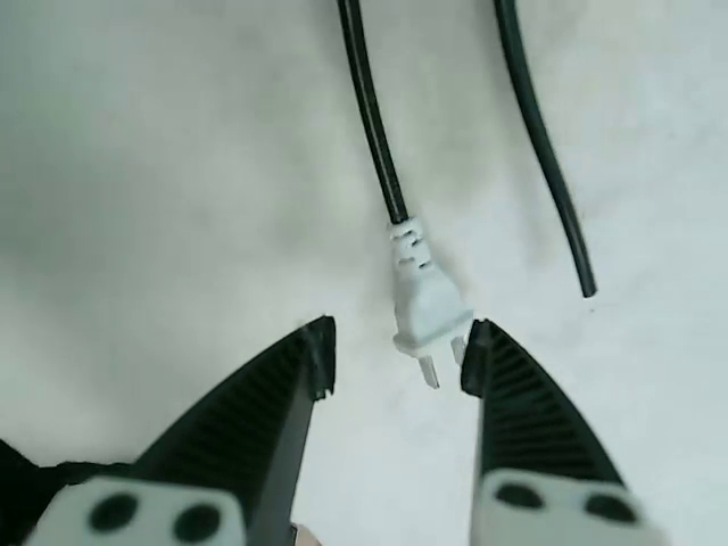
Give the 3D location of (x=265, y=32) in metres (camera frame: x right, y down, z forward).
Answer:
(-0.025, -0.056, 0.120)

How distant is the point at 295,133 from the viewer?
0.434 feet

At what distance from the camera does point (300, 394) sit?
111mm

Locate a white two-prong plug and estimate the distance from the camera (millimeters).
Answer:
(427, 305), 145 millimeters

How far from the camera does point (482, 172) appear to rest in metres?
0.134

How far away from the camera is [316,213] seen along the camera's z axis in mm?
144

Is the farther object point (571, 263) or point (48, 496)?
point (48, 496)

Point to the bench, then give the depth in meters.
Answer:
(148, 171), 0.140 meters

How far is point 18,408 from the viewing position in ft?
0.622

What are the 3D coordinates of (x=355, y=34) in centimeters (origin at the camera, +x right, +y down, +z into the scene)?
(-0.4, -5.4, 11.6)

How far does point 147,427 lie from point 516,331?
13.7 cm

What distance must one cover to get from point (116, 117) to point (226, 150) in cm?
2.9

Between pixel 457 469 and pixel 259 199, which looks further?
pixel 457 469

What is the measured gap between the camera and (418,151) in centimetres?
13.3

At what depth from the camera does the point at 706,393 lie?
0.549ft

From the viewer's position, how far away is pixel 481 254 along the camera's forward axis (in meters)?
0.147

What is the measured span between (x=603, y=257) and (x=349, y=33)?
0.091 m

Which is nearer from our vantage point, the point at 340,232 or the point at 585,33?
the point at 585,33

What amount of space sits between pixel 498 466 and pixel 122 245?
0.124m
